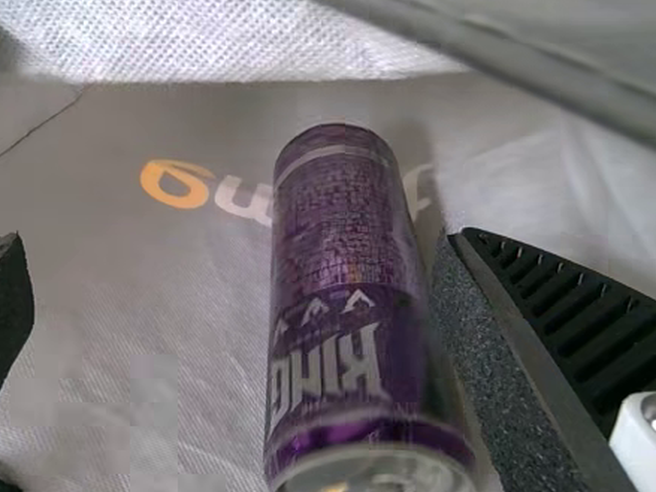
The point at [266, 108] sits 33.9 cm from the camera.
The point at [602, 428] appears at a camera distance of 7.1 cm.
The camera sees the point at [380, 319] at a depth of 19.4 cm.
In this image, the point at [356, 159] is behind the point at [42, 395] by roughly 7.2 cm.
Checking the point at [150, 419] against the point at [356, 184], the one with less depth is the point at [150, 419].
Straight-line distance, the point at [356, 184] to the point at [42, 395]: 14.0 cm.
